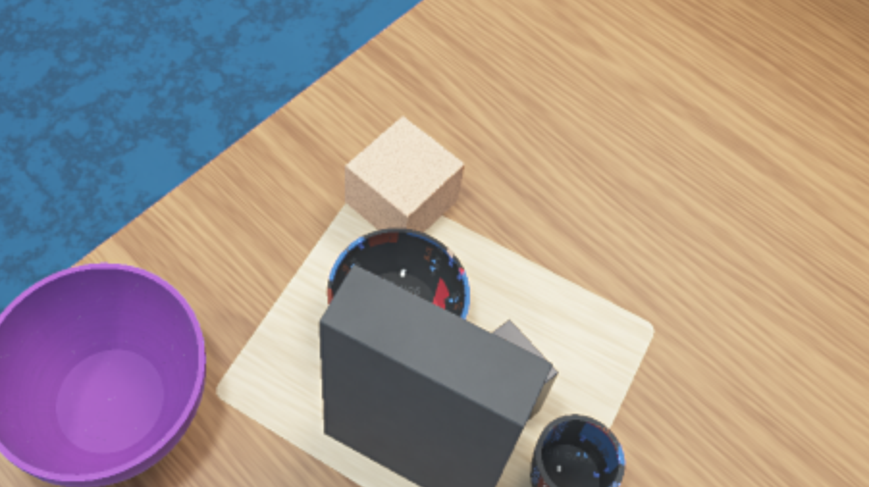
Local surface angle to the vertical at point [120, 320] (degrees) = 40
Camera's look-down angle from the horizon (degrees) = 62
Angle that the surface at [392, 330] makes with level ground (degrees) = 0
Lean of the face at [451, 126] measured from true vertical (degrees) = 90
